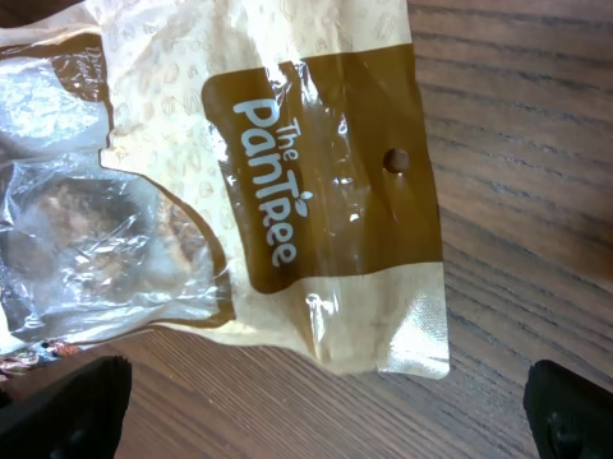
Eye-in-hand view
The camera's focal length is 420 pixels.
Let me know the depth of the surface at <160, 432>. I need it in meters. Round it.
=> 0.27 meters
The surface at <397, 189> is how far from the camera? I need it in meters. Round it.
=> 0.13 meters
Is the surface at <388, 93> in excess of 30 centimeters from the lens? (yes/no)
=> No
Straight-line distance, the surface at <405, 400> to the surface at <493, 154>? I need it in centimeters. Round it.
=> 10 centimeters
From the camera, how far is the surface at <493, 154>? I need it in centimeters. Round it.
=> 12 centimeters
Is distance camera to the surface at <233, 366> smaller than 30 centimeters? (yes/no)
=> Yes
